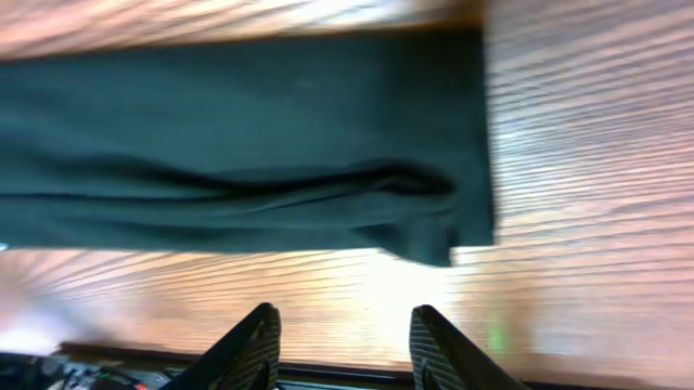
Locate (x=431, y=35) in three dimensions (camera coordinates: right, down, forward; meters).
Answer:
(0.034, -0.062, 0.136)

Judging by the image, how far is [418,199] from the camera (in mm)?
178

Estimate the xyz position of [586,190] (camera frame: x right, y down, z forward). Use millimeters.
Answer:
(115, -2, 165)

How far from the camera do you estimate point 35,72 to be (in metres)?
0.188

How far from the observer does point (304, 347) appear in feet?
1.169

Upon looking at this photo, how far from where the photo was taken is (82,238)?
0.283 metres

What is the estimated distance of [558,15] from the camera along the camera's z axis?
123 mm

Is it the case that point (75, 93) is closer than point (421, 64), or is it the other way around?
point (421, 64)

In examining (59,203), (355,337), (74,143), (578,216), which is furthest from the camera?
(355,337)

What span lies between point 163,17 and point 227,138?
61 millimetres

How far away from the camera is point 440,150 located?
0.540 ft

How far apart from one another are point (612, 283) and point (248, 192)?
0.712ft

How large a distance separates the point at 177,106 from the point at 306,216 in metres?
0.088

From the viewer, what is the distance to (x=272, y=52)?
15.4 cm

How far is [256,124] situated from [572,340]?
0.845 feet

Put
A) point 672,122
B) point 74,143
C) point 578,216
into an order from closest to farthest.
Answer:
1. point 672,122
2. point 578,216
3. point 74,143

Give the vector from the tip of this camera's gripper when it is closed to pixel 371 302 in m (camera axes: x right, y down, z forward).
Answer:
(0.022, 0.051, 0.179)

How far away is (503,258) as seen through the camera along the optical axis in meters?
0.208

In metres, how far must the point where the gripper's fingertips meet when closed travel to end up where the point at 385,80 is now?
0.101

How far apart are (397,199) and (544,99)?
7.8 cm

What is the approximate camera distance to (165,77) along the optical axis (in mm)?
171

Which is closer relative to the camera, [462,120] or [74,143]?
[462,120]

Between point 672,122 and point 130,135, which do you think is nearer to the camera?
point 672,122

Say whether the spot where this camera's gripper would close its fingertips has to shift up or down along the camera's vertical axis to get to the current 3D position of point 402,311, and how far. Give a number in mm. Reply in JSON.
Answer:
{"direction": "down", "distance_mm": 57}

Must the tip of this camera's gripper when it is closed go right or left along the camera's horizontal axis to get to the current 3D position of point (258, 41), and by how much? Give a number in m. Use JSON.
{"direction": "left", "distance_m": 0.037}

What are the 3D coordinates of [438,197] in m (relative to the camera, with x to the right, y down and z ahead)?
(0.048, 0.002, 0.177)

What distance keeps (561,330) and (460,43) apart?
0.214m
